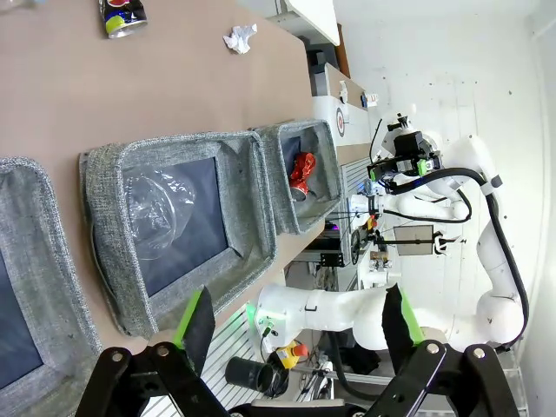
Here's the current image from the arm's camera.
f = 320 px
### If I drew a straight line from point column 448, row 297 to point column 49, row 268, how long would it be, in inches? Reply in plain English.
Roughly 158.2 inches.

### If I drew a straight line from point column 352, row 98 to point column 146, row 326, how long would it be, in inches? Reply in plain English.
Roughly 87.0 inches.

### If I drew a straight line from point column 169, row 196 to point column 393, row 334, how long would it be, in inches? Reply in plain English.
Roughly 14.1 inches.

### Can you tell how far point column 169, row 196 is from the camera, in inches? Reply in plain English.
Estimated at 16.0 inches.

